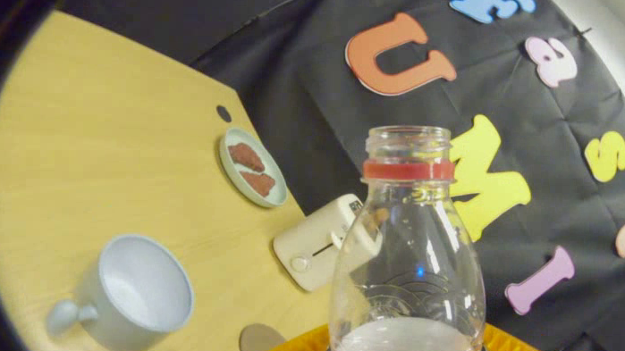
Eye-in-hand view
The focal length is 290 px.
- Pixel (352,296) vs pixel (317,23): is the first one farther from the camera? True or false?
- False
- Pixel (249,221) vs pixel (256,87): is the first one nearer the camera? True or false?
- True
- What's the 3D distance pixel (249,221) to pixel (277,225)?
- 86mm
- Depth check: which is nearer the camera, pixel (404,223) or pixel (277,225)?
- Pixel (404,223)
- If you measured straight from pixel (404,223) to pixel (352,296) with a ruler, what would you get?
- 34mm
